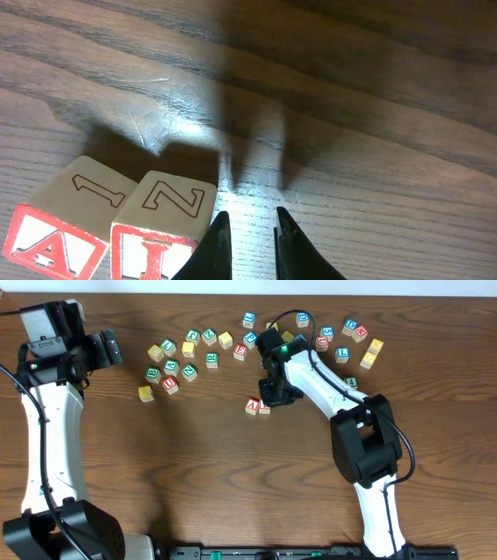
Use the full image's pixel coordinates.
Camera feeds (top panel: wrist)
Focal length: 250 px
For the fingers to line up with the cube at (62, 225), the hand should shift 6.1 centimetres to the left.
